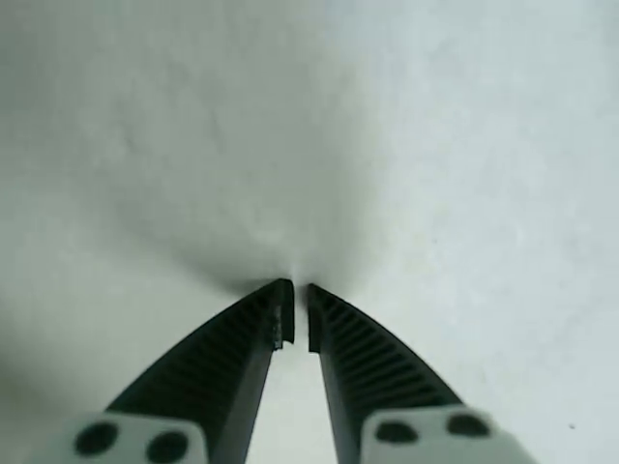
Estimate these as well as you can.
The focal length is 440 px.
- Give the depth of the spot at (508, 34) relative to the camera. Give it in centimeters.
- 9.7 cm
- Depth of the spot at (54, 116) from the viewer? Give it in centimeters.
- 10.7 cm
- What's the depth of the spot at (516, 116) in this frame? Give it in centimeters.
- 10.4 cm
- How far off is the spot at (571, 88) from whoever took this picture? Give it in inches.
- 4.0 in
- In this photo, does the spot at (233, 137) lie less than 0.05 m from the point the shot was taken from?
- no
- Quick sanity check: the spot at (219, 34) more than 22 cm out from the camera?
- no
